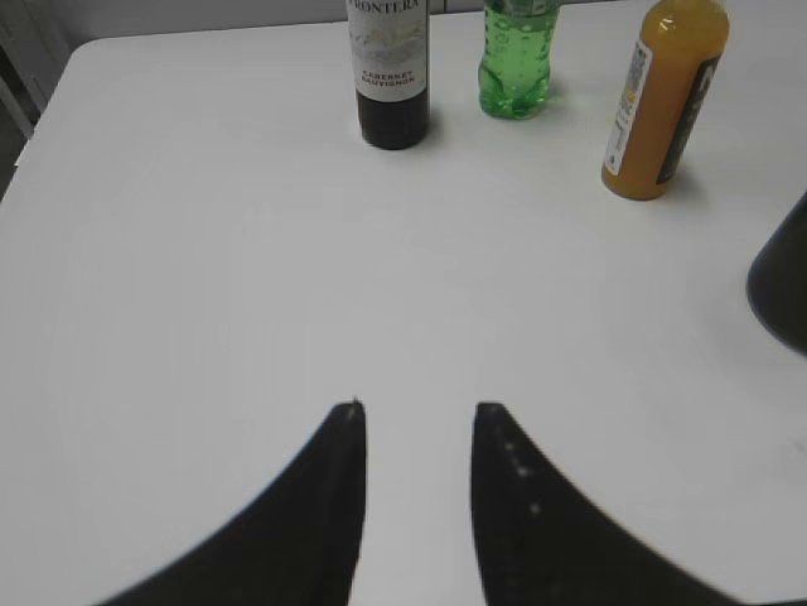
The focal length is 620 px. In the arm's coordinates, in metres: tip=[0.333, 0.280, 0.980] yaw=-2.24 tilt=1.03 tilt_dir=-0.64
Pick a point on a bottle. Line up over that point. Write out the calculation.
Bottle: pixel (662, 100)
Spot straight below the gripper: below the picture
Offset right in the picture ~ 0.162 m
Offset up in the picture ~ 0.313 m
Picture right, in the arm's axes = (cos(yaw), sin(yaw)) = (cos(-2.24), sin(-2.24)) = (-0.620, -0.784)
Picture up, in the arm's axes = (-sin(yaw), cos(yaw)) = (0.784, -0.620)
Move = offset right * picture right + offset up * picture up = 0.162 * (-0.620, -0.784) + 0.313 * (0.784, -0.620) = (0.145, -0.321) m
Target = tip + move = (0.333, 0.280) + (0.145, -0.321) = (0.478, -0.041) m
Distance to move = sqrt(0.145**2 + (-0.321)**2) = 0.352 m
Lined up before the move (within 0.02 m)? 0.352 >= 0.02, so no
